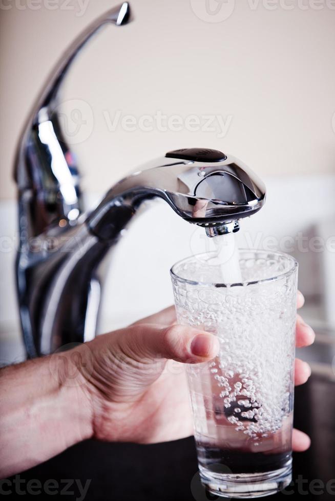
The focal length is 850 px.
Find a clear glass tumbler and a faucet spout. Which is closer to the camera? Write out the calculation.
Clear glass tumbler: pixel (242, 369), depth: about 46.2 cm
Faucet spout: pixel (92, 234), depth: about 57.0 cm
Depths: 46.2 < 57.0
Closer to the camera: clear glass tumbler
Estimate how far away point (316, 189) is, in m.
0.789
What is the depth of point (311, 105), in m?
0.776
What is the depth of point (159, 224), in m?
0.793
